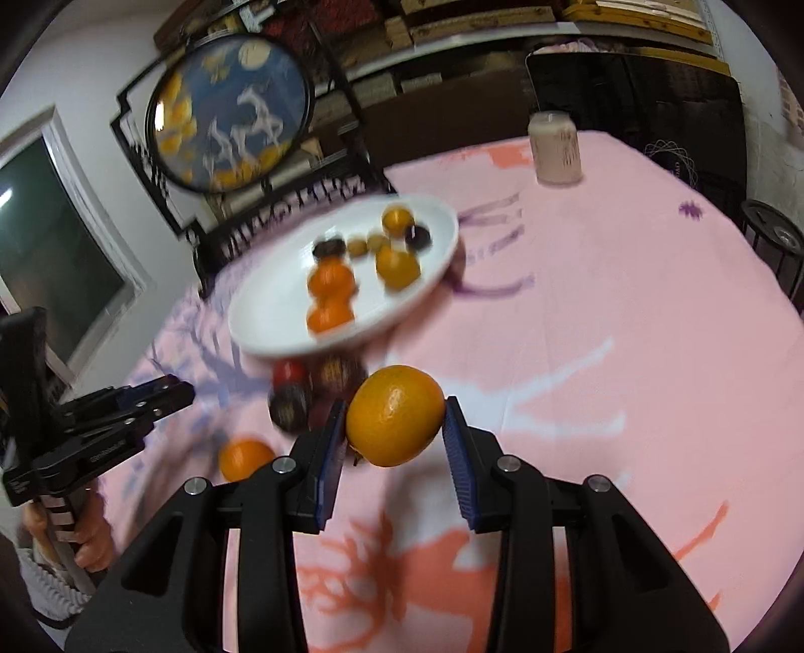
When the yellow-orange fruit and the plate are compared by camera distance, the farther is the plate.
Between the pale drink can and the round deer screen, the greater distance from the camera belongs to the round deer screen.
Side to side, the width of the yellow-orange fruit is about 33 mm.
